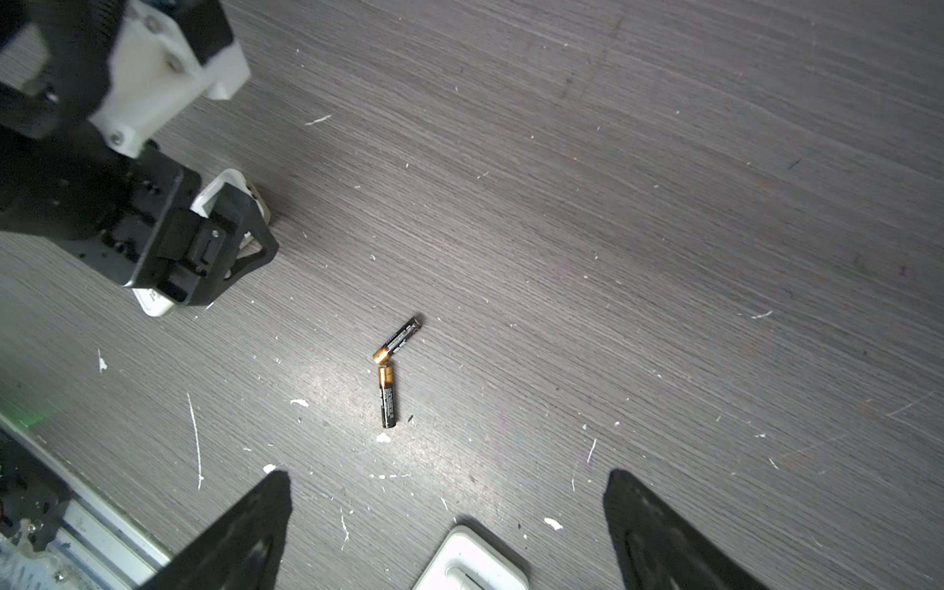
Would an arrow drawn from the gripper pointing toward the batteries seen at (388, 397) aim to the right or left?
left
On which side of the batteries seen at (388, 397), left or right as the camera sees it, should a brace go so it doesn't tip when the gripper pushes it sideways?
left
